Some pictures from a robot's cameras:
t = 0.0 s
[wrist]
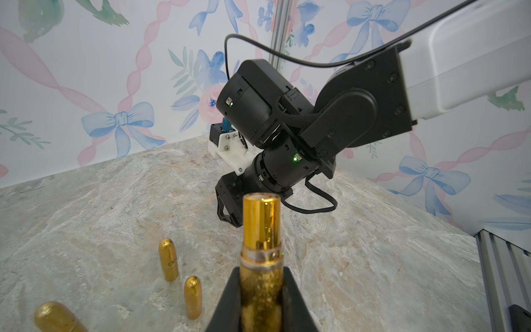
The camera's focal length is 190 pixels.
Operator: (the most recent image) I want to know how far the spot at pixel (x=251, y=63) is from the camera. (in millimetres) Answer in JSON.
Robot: {"estimate_mm": 175}
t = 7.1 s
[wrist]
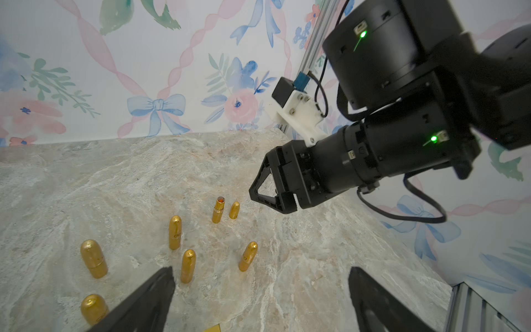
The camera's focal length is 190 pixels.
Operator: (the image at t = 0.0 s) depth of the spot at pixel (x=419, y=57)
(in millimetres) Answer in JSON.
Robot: {"estimate_mm": 126}
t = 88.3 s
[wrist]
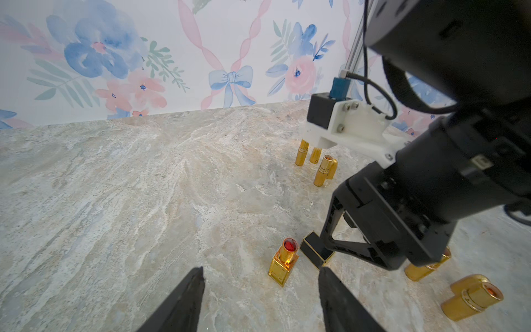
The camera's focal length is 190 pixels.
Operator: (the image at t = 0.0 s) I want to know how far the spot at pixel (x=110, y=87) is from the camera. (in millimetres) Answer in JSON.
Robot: {"estimate_mm": 396}
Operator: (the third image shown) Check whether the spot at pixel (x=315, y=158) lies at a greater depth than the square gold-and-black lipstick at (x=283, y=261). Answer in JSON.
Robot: {"estimate": true}
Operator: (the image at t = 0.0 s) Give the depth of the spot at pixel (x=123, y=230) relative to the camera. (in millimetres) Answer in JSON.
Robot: {"estimate_mm": 306}
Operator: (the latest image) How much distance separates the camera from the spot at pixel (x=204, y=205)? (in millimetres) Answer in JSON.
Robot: {"estimate_mm": 298}
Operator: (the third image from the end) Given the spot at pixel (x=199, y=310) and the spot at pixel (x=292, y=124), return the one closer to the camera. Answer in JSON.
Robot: {"estimate": "spot at pixel (x=292, y=124)"}
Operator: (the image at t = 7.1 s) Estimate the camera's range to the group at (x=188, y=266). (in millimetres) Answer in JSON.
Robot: {"estimate_mm": 264}
